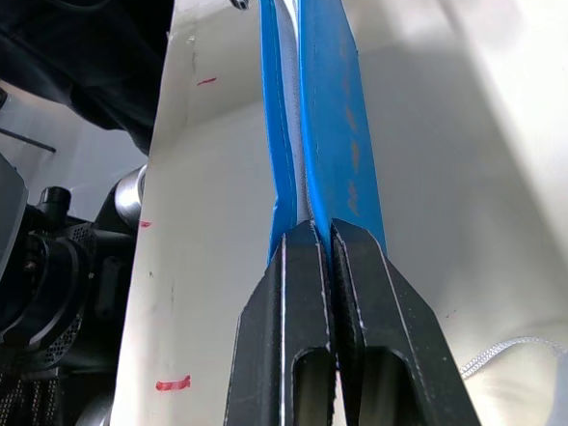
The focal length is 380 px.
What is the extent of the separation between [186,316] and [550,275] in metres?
0.158

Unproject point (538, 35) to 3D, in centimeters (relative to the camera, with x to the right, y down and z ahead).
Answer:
(11.8, -8.2, 17.3)

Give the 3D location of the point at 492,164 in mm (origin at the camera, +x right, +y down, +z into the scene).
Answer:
(86, -20, 156)

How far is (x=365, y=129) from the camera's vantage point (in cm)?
18.2

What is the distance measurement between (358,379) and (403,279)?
19mm

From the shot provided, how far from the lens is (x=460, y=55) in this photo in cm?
18.5

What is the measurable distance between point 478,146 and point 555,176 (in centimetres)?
3.1

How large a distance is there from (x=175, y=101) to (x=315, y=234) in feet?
0.750

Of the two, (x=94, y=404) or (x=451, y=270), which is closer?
(x=451, y=270)

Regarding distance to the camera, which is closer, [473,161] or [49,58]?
[473,161]

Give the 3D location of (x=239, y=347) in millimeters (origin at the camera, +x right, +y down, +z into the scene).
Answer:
(-7, 22, 62)

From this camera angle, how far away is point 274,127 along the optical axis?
0.104 meters

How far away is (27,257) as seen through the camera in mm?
286

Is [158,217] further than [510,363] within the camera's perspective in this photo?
Yes

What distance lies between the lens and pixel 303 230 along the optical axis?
0.083 meters

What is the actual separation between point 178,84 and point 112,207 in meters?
0.192

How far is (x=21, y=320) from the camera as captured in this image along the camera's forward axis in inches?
10.88

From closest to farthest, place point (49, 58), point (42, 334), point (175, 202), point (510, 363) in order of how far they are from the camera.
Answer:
point (510, 363) < point (175, 202) < point (42, 334) < point (49, 58)

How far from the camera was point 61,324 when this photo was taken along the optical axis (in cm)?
29.3

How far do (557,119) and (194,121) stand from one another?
0.204 metres

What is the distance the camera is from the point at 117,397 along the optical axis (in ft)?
0.625

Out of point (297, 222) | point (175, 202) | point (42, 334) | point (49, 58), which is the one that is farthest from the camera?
point (49, 58)

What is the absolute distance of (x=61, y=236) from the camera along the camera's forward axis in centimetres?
34.6
